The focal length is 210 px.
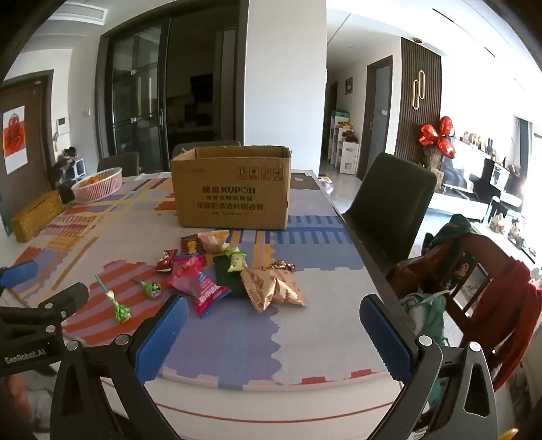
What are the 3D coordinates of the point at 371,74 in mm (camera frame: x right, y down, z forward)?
(1638, -2677, 2470)

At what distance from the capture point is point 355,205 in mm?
920

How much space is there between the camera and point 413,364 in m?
0.05

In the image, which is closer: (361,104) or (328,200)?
(328,200)

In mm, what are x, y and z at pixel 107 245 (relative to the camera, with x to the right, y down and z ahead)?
(-371, 28, 357)

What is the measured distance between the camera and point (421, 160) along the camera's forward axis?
211.7cm

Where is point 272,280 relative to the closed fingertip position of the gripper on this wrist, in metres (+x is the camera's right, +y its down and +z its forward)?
(-0.003, 0.022, 0.124)

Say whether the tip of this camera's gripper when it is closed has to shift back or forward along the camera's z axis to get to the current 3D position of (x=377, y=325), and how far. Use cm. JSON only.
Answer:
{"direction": "back", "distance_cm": 4.6}

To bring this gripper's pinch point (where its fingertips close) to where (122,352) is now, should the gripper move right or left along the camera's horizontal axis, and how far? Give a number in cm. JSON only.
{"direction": "left", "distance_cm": 5.6}

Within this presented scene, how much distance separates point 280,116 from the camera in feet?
4.51

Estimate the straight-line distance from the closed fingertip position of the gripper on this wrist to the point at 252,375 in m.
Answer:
0.12

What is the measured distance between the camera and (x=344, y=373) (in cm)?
17.7

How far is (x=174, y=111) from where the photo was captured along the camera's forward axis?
3041 mm

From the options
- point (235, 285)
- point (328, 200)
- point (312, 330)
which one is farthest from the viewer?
point (328, 200)

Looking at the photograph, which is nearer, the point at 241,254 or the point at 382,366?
the point at 382,366

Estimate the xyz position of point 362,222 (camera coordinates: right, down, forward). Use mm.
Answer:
(391, -47, 871)

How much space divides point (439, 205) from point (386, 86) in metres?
2.01

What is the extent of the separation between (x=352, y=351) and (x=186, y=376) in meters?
0.19

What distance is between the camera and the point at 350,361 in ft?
0.62

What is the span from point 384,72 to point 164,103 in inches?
123.16

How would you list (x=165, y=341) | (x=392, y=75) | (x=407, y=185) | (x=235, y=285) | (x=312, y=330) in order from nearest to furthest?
(x=165, y=341), (x=312, y=330), (x=235, y=285), (x=407, y=185), (x=392, y=75)

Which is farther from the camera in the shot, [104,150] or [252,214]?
[104,150]

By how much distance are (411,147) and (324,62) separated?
164.8 centimetres

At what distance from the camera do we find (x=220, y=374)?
0.580ft

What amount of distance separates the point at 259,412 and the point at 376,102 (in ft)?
12.90

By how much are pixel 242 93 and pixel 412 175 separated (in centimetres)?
127.6

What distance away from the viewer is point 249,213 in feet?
1.33
